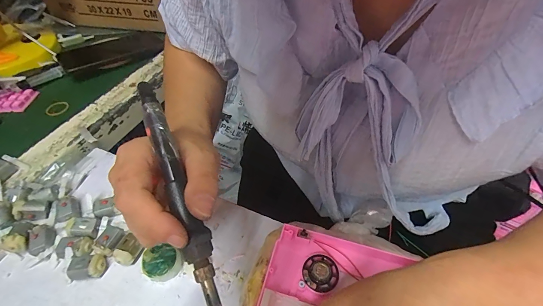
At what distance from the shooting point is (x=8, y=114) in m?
0.418

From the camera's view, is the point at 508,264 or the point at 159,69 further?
the point at 159,69

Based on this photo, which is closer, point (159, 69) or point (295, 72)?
point (295, 72)

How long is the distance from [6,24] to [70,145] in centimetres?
44.1

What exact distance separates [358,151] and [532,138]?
4.73 inches

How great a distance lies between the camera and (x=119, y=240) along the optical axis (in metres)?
0.280

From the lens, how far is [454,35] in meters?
0.169

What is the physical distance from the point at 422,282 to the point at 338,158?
0.390ft

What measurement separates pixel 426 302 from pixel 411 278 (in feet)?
0.050

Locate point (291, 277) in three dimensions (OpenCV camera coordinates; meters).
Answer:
(0.016, 0.101, 0.232)

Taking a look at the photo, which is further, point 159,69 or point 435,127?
point 159,69

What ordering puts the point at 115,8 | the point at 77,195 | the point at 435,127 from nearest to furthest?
the point at 435,127 < the point at 77,195 < the point at 115,8

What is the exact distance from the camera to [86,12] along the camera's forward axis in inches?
22.75

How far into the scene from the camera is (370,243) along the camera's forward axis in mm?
245

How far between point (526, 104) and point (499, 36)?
5.0cm

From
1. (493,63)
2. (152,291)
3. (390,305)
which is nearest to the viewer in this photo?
(390,305)

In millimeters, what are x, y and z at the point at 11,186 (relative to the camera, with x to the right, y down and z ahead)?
(-286, 37, 313)

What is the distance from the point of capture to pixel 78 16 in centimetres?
58.7

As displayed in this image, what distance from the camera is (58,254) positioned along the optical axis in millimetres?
266

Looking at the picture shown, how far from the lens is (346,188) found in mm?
287

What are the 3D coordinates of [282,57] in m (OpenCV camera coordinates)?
(0.008, -0.074, 0.222)

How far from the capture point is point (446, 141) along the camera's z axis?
0.211 meters

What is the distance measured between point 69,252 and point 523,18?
1.249 feet
